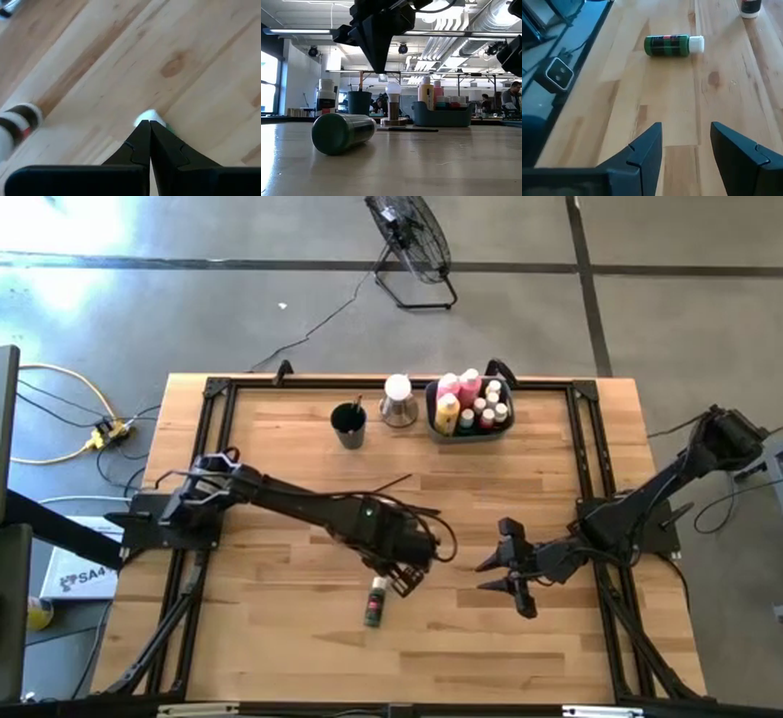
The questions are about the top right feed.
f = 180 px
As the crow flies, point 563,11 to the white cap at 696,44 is 287.5 cm.
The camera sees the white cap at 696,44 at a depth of 27.2 cm.
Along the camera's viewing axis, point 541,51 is 222.8 cm out.
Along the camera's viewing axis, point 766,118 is 19.6 cm out.
